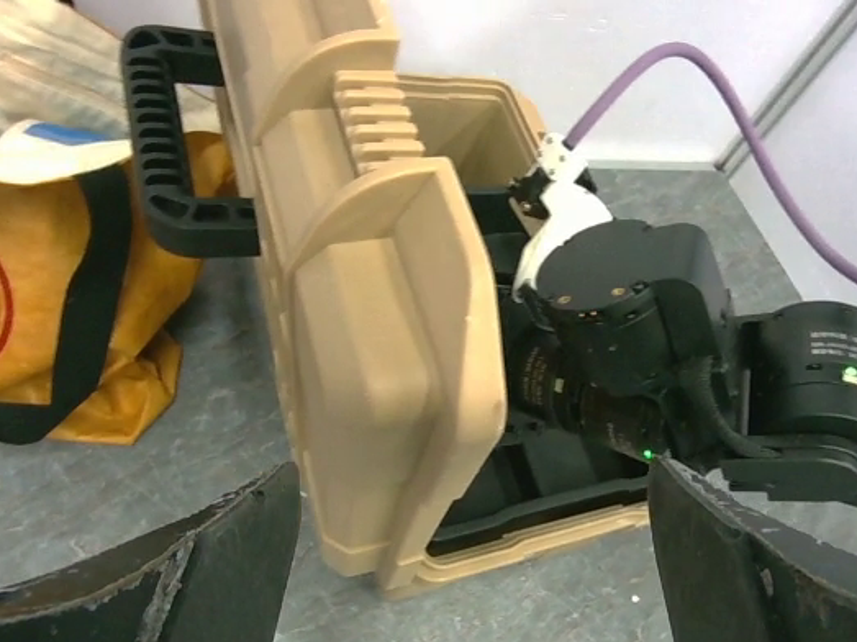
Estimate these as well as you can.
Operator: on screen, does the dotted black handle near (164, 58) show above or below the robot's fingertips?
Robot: Above.
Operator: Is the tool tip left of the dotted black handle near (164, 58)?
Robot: No.
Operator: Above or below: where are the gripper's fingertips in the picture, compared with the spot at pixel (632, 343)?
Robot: Below.
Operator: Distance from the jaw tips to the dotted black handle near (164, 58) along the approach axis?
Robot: Roughly 262mm.
